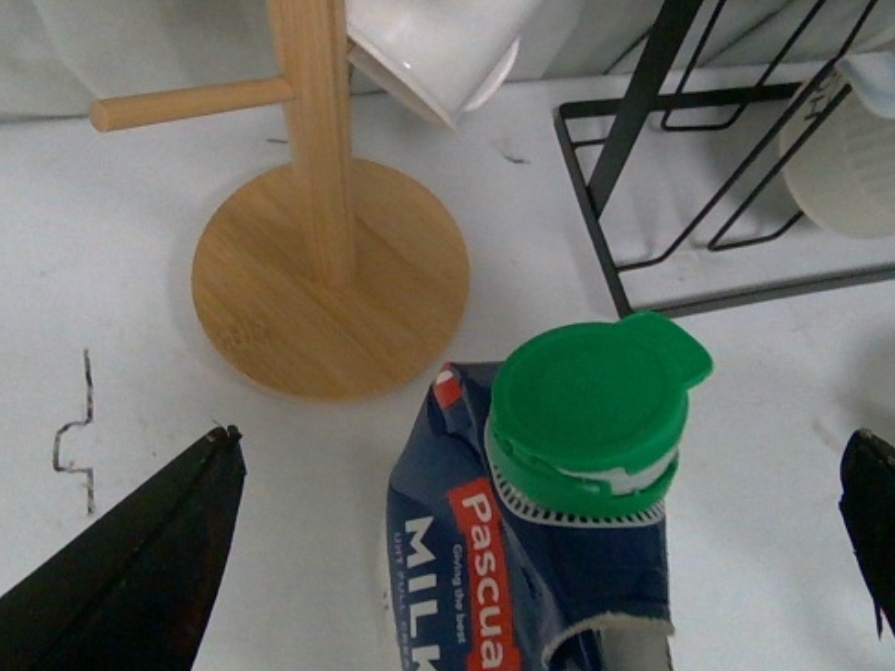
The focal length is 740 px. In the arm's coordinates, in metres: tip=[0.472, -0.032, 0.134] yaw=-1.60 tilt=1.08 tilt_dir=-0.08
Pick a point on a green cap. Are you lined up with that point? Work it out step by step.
Green cap: pixel (591, 407)
Going straight down, the gripper lands at: (514, 456)
Offset right in the picture ≈ 0.011 m
Offset up in the picture ≈ 0.007 m
Picture right, in the arm's axes = (cos(yaw), sin(yaw)) = (cos(-1.60), sin(-1.60)) = (-0.029, -1.000)
Picture up, in the arm's axes = (-sin(yaw), cos(yaw)) = (1.000, -0.029)
Move = offset right * picture right + offset up * picture up = 0.011 * (-0.029, -1.000) + 0.007 * (1.000, -0.029) = (0.007, -0.011) m
Target = tip + move = (0.472, -0.032) + (0.007, -0.011) = (0.479, -0.043) m
Length of the move = sqrt(0.007^2 + (-0.011)^2) = 0.013 m
Lined up (within 0.02 m)? 0.013 < 0.02, so yes
